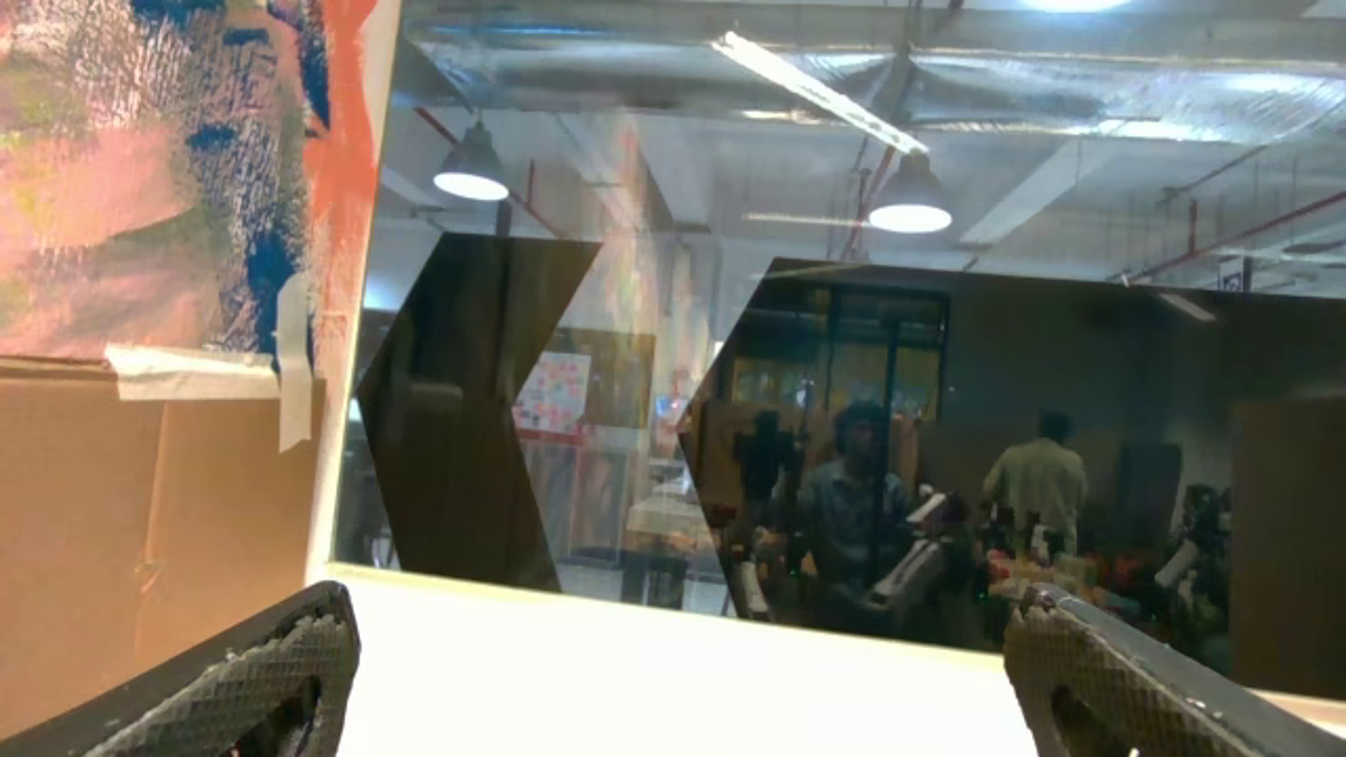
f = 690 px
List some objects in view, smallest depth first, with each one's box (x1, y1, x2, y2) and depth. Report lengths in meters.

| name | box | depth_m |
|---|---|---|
| cardboard box | [0, 362, 315, 738] | 0.569 |
| colorful abstract painting | [0, 0, 379, 362] | 0.580 |
| glossy black glass panel | [334, 0, 1346, 698] | 0.774 |

